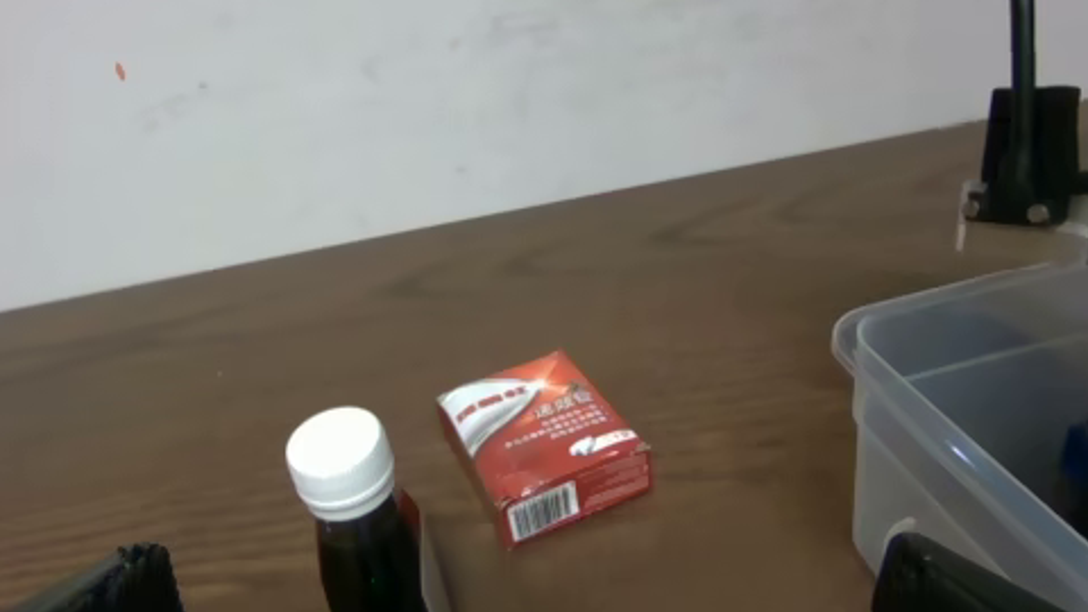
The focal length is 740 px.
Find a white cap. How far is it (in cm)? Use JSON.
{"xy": [338, 452], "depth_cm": 22.0}
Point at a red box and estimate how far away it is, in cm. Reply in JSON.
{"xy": [551, 449], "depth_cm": 31.7}
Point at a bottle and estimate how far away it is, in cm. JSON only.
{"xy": [391, 606], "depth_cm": 23.4}
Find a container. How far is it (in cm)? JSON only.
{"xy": [973, 357], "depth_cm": 26.5}
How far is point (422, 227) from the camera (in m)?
0.619
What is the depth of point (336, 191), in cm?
59.4
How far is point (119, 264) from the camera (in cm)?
60.2
